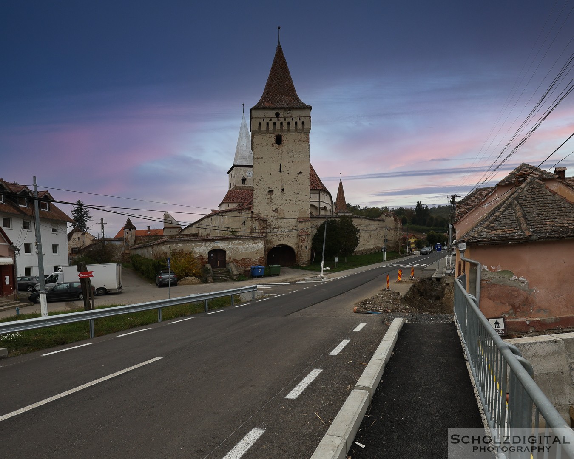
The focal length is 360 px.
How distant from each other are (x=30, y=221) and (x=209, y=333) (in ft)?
105

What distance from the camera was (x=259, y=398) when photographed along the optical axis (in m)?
5.20

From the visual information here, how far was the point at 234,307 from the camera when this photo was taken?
15.9 metres

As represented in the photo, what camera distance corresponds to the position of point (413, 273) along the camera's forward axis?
31.7 m

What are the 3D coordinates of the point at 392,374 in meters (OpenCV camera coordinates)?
(1.75, 2.42, 5.96)

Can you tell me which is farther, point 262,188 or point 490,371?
point 262,188

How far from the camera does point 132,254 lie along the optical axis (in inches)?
2069

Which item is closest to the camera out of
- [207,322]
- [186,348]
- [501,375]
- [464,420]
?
[501,375]

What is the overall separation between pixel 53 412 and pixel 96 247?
52.9 metres

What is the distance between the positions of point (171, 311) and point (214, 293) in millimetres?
2130

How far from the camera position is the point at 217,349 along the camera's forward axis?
26.7 ft

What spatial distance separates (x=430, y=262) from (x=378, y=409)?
46.6 meters

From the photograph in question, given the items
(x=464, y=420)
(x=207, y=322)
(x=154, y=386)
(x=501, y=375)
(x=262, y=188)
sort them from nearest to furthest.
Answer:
(x=501, y=375), (x=464, y=420), (x=154, y=386), (x=207, y=322), (x=262, y=188)

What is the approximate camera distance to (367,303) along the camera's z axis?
14742 millimetres

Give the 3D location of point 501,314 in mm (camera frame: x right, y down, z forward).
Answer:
(6727, 2666, 11242)

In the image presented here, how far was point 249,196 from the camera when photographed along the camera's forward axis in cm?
5884

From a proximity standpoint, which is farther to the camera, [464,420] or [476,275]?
[476,275]

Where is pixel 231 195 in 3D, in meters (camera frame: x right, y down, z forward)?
(-9.29, -5.69, 59.47)

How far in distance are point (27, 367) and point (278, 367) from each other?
5266mm

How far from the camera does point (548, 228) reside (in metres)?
11.3

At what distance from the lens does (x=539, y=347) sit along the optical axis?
31.6 feet

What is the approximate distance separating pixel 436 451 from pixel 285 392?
225 centimetres

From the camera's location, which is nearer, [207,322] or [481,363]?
[481,363]
